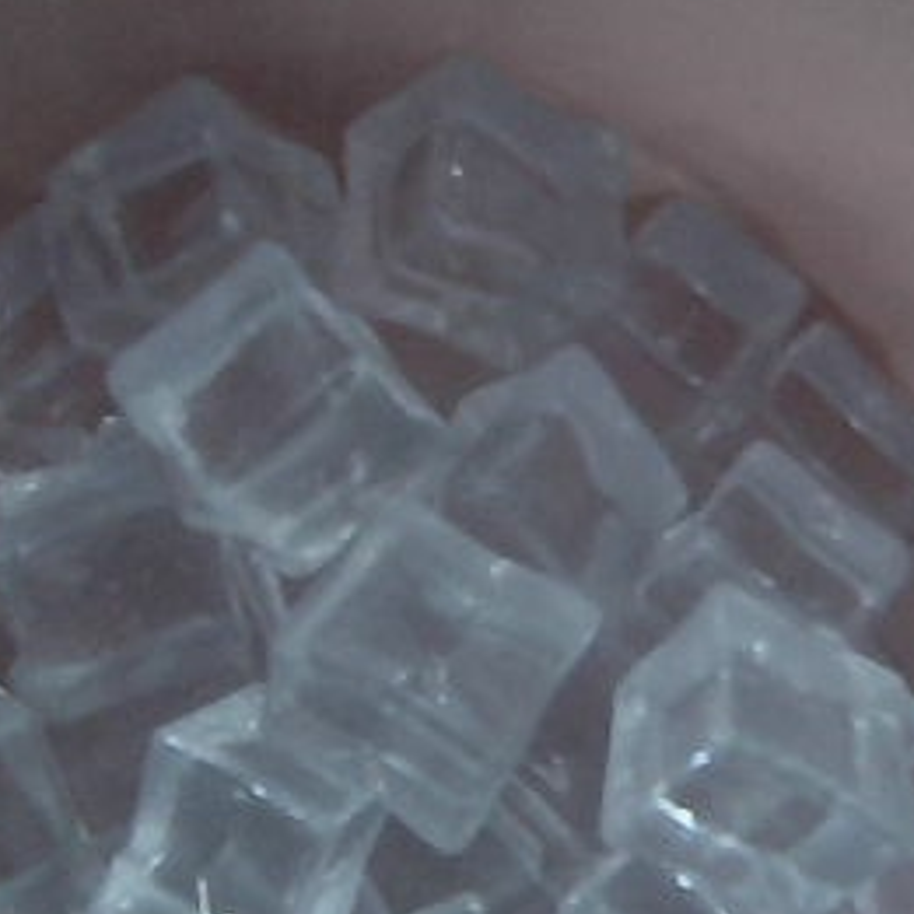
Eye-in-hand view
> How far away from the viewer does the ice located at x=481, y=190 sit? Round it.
0.16 meters
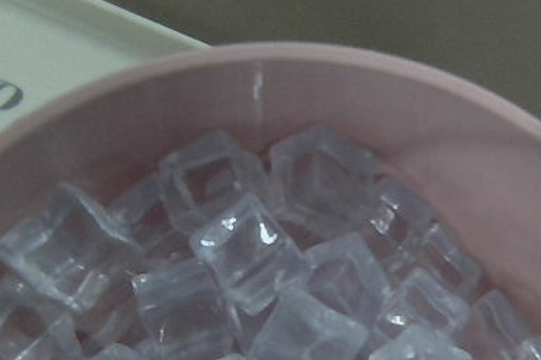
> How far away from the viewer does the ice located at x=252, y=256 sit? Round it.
0.17 meters
